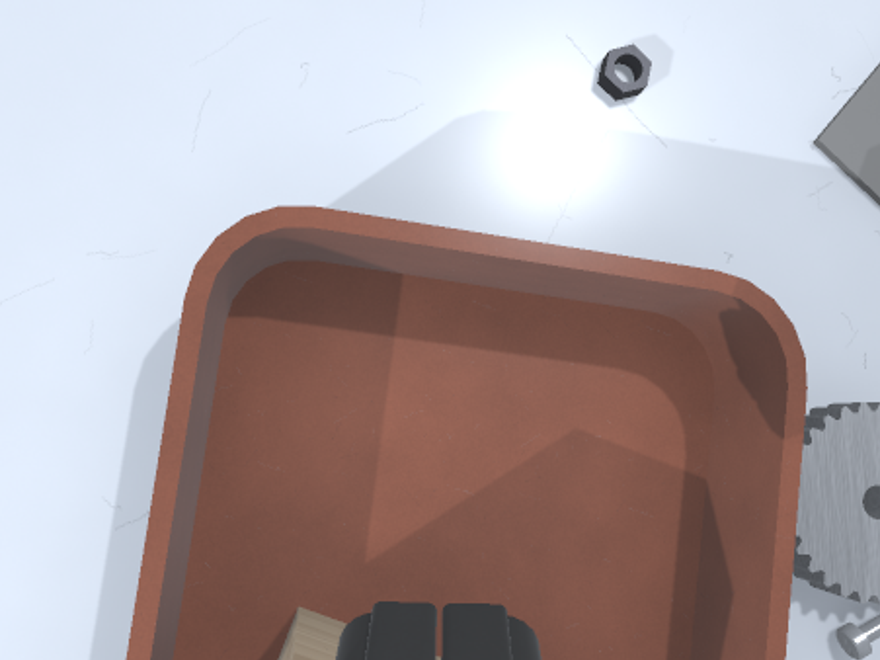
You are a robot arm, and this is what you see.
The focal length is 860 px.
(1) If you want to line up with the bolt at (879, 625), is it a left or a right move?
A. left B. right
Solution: B. right
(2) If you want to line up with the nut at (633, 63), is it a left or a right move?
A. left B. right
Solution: B. right
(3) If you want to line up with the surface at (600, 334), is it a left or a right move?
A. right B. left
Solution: A. right
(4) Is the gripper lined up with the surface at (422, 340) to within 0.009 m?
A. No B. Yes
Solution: A. No
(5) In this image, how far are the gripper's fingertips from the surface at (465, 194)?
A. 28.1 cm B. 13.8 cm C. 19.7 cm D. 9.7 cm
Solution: B. 13.8 cm
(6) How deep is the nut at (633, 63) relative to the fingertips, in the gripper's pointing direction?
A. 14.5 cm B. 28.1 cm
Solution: A. 14.5 cm
